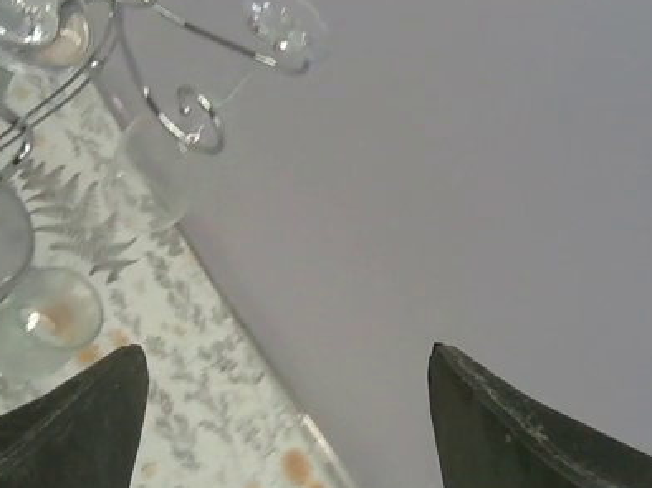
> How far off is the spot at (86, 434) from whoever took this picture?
about 0.103 m
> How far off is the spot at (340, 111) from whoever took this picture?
about 0.607 m
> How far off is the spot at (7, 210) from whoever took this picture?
about 0.574 m
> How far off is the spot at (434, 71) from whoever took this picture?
about 0.550 m
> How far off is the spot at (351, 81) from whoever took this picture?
about 0.592 m
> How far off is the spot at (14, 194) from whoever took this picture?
about 0.593 m
